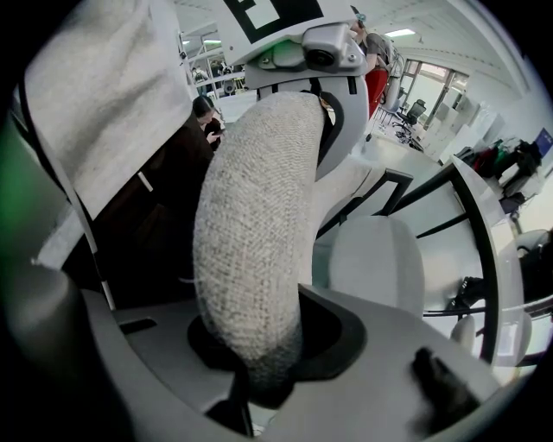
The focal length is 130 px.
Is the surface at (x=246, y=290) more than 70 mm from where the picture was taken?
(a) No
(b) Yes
b
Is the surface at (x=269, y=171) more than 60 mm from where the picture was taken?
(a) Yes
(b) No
a
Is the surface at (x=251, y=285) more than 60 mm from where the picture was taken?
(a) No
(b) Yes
b
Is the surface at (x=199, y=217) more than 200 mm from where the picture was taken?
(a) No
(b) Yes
a
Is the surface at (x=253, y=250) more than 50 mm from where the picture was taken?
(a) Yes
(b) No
a
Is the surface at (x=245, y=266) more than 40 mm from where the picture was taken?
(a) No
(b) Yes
b
